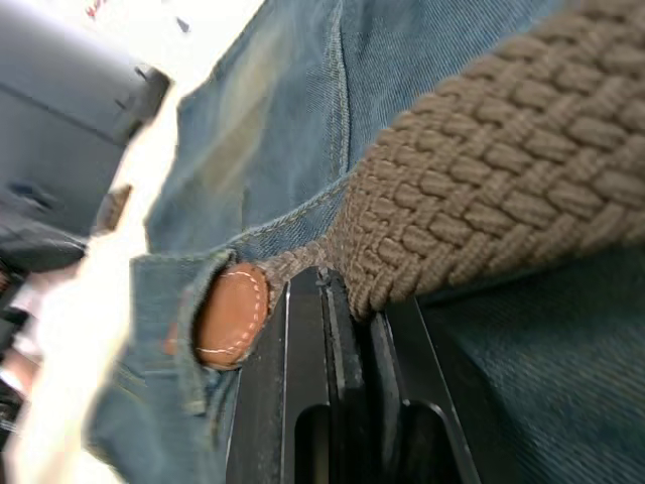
For this image, determine the depth of the surface at [325, 19].
a) 21 centimetres
b) 39 centimetres
c) 74 centimetres
a
In this picture, how far from the camera is the surface at [316, 275]?
a) 8 centimetres
b) 15 centimetres
a
How far is the surface at [217, 167] to the surface at [280, 277]?
a) 11 centimetres
b) 18 centimetres
b
Give me the depth of the surface at [169, 221].
a) 54 centimetres
b) 90 centimetres
c) 20 centimetres
d) 33 centimetres
d
